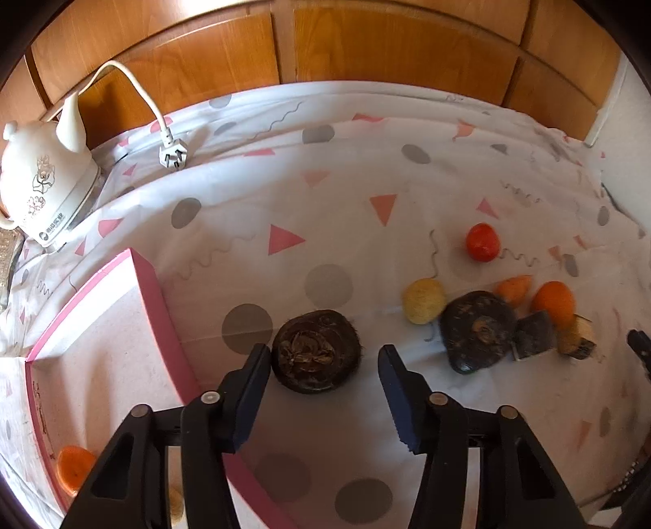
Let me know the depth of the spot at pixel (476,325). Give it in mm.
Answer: 116
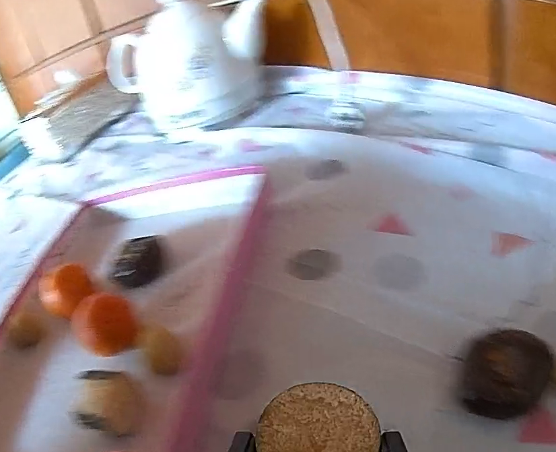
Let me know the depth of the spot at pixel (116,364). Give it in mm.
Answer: 232
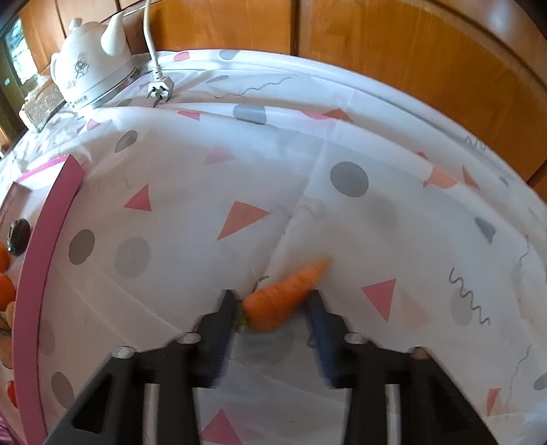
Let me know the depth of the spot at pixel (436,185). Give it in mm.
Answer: 139
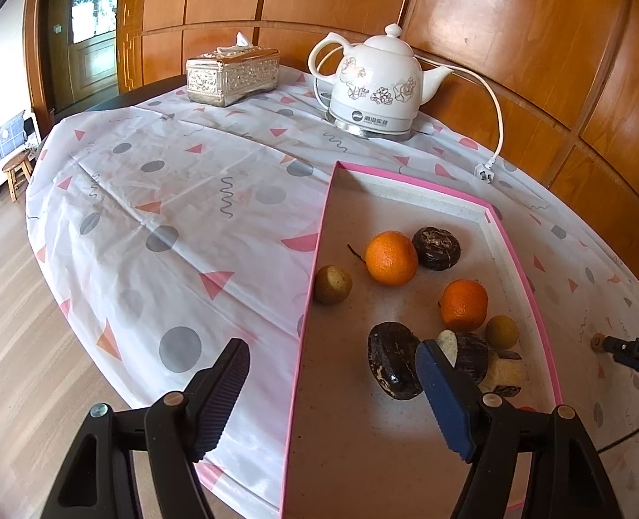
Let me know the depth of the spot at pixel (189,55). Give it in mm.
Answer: 685
